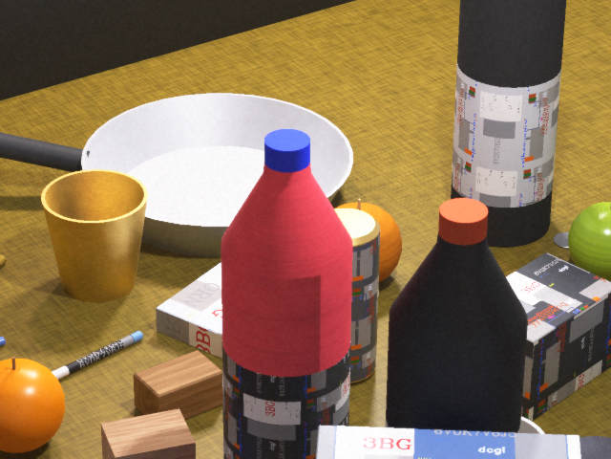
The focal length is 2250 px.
The z-distance from the camera to point (x=220, y=223) is 196 cm.
Looking at the pan at (x=194, y=160) and the pen at (x=97, y=355), the one further back is the pan.
From where the picture was taken, the block at (x=179, y=386) is about 170 cm away.
The estimated depth of the bottle at (x=284, y=311) from the camera is 147 cm.
Measured in 3D, the distance from the pan at (x=194, y=160) to the pen at (x=97, y=355) is 33 cm.
Of the two, point (x=312, y=231) and point (x=575, y=84), the farther is point (x=575, y=84).
The range from the camera to point (x=276, y=263) is 146 cm.
